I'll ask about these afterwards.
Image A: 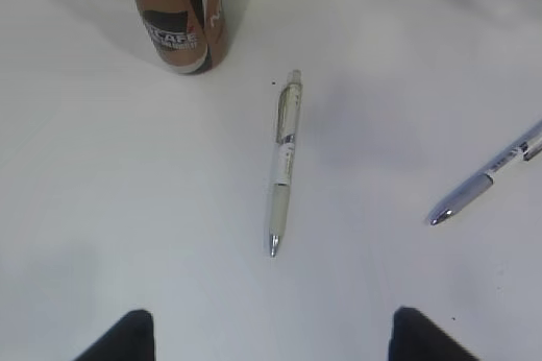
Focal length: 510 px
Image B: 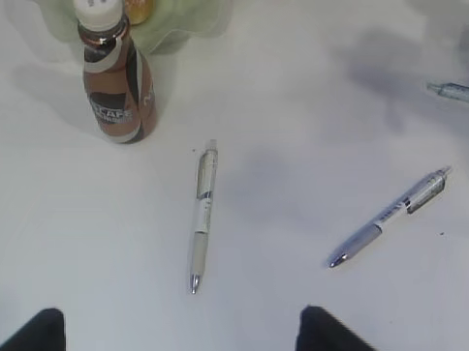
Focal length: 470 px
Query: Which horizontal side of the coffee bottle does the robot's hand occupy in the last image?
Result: Right
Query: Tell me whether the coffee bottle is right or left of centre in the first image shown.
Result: Left
